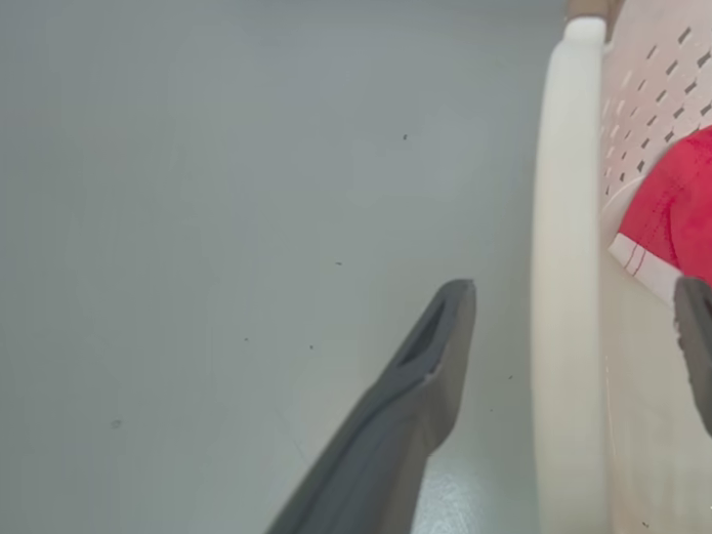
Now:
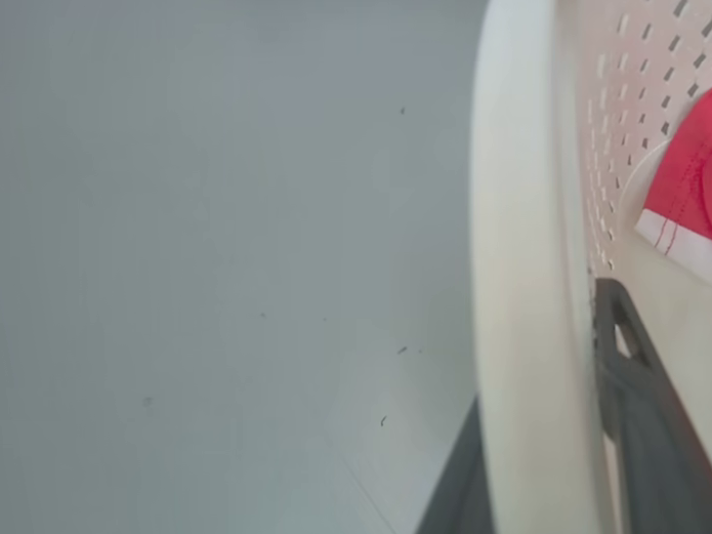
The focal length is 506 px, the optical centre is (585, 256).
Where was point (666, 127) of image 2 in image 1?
[642, 165]
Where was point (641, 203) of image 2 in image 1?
[616, 228]
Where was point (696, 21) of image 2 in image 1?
[681, 80]
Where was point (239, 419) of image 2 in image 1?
[220, 393]
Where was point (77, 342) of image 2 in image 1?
[66, 306]
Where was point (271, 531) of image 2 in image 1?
[240, 504]
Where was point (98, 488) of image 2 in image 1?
[68, 450]
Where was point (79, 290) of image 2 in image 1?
[75, 256]
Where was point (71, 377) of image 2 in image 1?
[54, 339]
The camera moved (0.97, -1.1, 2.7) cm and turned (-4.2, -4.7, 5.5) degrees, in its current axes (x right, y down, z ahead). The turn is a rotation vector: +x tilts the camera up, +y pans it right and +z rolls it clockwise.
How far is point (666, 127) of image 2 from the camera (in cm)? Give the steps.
In image 1: (642, 165)
Lens distortion: small
Without the rotation = (642, 165) rotated by (4.2, 4.7, -5.5) degrees = (675, 118)
Disparity in x = 675 - 666 = 9 px, too small to triangulate
Depth by eye ≈ 20.1 cm
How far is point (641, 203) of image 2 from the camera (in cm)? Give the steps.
In image 1: (616, 228)
Lens distortion: small
Without the rotation = (616, 228) rotated by (4.2, 4.7, -5.5) degrees = (654, 185)
Disparity in y = 185 - 203 = -18 px
Pixels from centre = 185 - 256 = -71 px
Depth = (focal length * move down - pixels from centre * move ahead) / disparity = (506 * (-1.1) - (-71) * 2.7) / (-18) = (-556.6 - (-191.7)) / (-18) = -364.9 / (-18) = 20.3 cm
